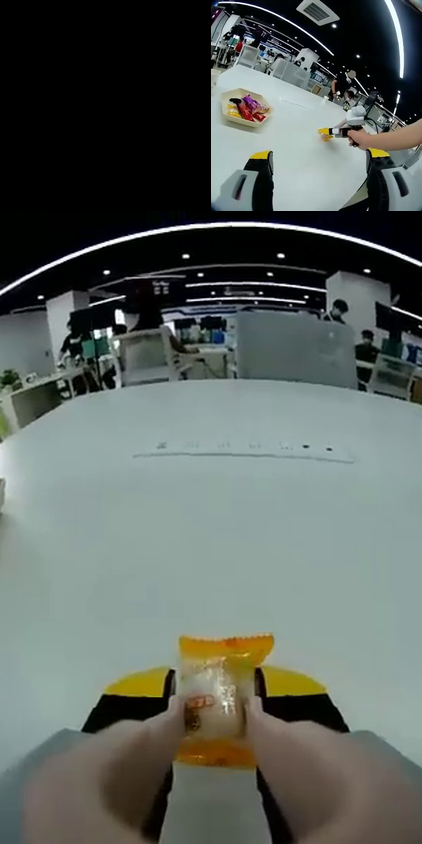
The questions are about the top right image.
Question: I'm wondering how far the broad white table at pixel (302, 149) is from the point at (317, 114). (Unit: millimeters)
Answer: Around 385 millimeters

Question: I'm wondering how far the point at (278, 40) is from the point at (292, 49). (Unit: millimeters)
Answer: Around 1238 millimeters

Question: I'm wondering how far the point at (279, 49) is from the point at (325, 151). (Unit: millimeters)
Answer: Around 6561 millimeters

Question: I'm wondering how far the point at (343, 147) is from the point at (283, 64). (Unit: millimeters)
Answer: Around 1814 millimeters

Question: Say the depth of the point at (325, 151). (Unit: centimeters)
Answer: Around 31.9 centimeters

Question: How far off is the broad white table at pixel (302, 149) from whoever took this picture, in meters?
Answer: Around 0.271 meters

